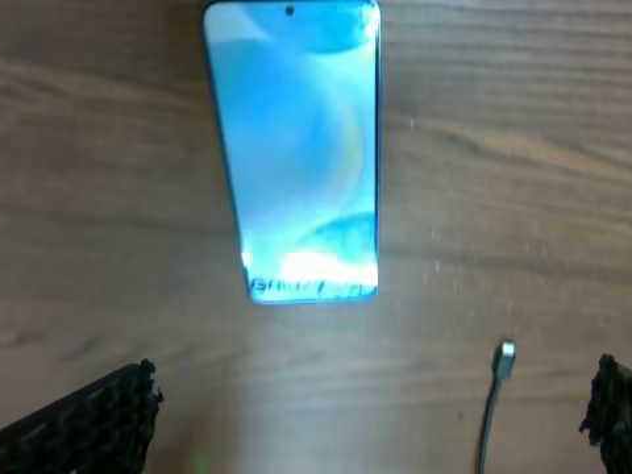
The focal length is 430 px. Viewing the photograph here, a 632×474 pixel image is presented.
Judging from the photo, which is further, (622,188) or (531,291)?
(531,291)

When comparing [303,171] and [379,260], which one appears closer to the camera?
[303,171]

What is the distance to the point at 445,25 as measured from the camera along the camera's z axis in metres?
0.184

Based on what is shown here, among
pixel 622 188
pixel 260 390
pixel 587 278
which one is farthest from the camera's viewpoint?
pixel 260 390

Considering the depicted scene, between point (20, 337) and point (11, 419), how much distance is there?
82 mm

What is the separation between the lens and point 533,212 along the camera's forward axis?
0.229 m

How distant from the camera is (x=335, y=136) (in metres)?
0.202

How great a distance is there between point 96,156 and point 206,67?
0.234 ft

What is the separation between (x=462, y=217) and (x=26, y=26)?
8.68 inches

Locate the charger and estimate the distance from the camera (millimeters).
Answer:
(493,400), 305 millimeters

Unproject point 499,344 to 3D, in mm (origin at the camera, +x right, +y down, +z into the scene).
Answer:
(125, 73, 279)

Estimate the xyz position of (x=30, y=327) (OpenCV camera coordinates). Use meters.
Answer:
(-0.171, 0.055, 0.276)

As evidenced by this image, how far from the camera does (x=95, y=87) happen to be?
0.665 ft

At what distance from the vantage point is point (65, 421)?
0.072m

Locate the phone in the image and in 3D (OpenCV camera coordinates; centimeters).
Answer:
(294,146), at (-1.0, -4.3, 20.5)

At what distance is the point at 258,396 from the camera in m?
0.306

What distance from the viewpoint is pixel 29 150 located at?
219mm

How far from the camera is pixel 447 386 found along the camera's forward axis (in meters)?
0.300

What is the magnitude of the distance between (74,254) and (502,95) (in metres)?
0.241
